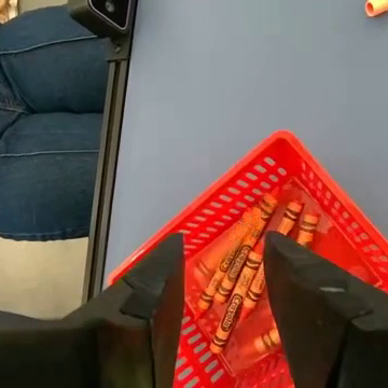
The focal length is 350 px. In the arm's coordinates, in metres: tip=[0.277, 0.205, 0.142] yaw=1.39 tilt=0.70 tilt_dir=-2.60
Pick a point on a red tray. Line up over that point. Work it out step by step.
Red tray: at (332, 248)
Spot straight below the gripper: (310, 246)
Error right in the image ≈ 0.014 m
Error up in the image ≈ -0.001 m
Image right, in the arm's axes = (cos(yaw), sin(yaw)) = (cos(1.39), sin(1.39)) = (0.180, 0.984)
Image up, in the arm's axes = (-sin(yaw), cos(yaw)) = (-0.984, 0.180)
Move = error right × image right + error up × image up = 0.014 × (0.180, 0.984) + (-0.001) × (-0.984, 0.180) = (0.004, 0.014) m
Goal = tip + move = (0.277, 0.205) + (0.004, 0.014) = (0.281, 0.219) m
Distance to move = √(0.004² + 0.014²) = 0.015 m
Lined up before moving (within 0.02 m)? 0.015 < 0.02, so yes
